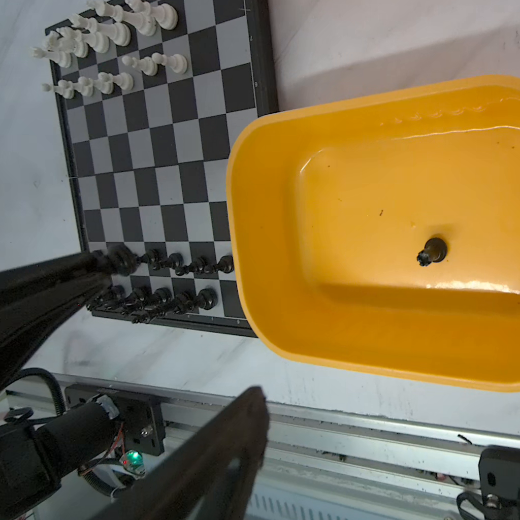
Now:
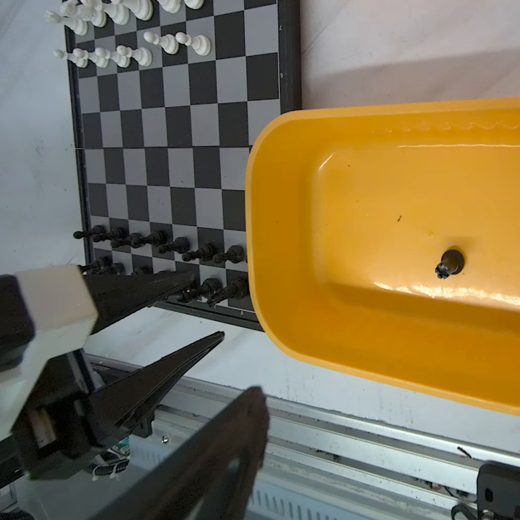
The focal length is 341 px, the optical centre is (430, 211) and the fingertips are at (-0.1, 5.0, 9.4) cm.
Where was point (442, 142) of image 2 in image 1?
[415, 133]
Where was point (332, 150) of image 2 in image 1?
[310, 151]
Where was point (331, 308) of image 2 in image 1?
[323, 307]
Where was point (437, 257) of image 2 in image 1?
[420, 247]
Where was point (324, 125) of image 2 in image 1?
[298, 125]
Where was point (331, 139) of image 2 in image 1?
[308, 140]
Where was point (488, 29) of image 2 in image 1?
[450, 17]
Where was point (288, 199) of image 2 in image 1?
[271, 203]
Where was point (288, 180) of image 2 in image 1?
[269, 184]
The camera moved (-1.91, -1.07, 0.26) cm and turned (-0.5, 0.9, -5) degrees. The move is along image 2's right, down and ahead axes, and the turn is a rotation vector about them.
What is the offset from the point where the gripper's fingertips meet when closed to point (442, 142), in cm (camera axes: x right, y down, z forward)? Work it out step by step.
Same point in image 1: (415, 133)
Lens distortion: small
Corrected for the turn = (415, 133) rotated by (0.5, -0.9, 5) degrees = (417, 129)
Shift in x = 417 - 442 = -25 px
Pixels from centre = 417 - 430 = -13 px
Depth = (focal length * move right - pixels from centre * move ahead) / shift = (341 * (-1.91) - (-13) * 0.26) / (-25) = (-651.31 - (-3.38)) / (-25) = -647.93 / (-25) = 25.9 cm
Right of the camera ~ 0.8 cm
Down from the camera ~ -4.9 cm
Offset = (right, down, depth) - fingertips = (0.8, -4.9, 25.9) - (-0.1, 5.0, 9.4) = (0.9, -9.9, 16.5) cm
Between the fingers? no
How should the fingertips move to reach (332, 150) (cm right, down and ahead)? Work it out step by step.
Same point in image 1: (310, 151)
Lens distortion: small
Corrected for the turn = (310, 151) rotated by (0.5, -0.9, 5) degrees = (310, 137)
Shift in x = 310 - 332 = -22 px
Pixels from centre = 310 - 430 = -120 px
Depth = (focal length * move right - pixels from centre * move ahead) / shift = (341 * (-1.91) - (-120) * 0.26) / (-22) = (-651.31 - (-31.2)) / (-22) = -620.11 / (-22) = 28.2 cm
Right of the camera ~ -8.1 cm
Down from the camera ~ -4.7 cm
Offset = (right, down, depth) - fingertips = (-8.1, -4.7, 28.2) - (-0.1, 5.0, 9.4) = (-8.0, -9.7, 18.8) cm
Between the fingers? no
